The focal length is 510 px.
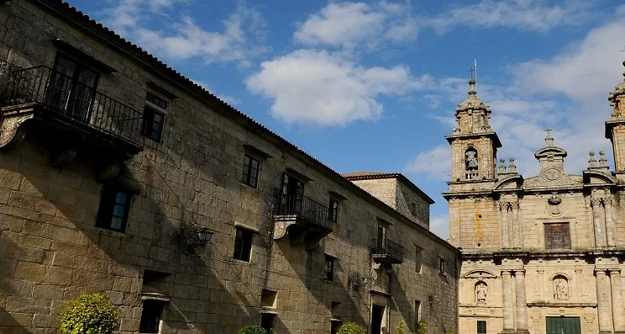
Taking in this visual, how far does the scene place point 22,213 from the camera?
1097 cm

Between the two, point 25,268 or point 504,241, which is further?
point 504,241

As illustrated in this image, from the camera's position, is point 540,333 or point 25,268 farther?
point 540,333

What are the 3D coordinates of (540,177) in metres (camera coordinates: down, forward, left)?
(0.84, 39.22, -17.38)

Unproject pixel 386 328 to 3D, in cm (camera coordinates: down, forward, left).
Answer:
(858, 2714, -391)

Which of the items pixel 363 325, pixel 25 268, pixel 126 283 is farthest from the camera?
pixel 363 325

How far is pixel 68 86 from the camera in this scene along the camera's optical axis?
488 inches

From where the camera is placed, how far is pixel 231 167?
17308 mm

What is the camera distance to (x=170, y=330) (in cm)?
1421

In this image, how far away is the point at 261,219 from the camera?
18.6 metres

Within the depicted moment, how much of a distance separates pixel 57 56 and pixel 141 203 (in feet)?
13.6

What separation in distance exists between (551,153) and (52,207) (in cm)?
3689

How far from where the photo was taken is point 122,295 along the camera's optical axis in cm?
1296

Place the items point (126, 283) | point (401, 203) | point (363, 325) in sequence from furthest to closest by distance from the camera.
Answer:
point (401, 203) → point (363, 325) → point (126, 283)

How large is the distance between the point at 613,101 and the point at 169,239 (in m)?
37.0

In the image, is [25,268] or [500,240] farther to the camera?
[500,240]

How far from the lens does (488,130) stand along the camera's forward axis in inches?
1647

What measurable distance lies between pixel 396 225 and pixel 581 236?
15864 mm

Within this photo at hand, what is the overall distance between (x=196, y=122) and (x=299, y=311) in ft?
28.6

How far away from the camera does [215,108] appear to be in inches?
667

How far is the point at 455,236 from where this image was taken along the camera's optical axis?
40.4 m

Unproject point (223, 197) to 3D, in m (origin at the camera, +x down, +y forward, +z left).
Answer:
(0.99, 16.75, 2.92)

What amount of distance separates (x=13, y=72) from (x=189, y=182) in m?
5.63
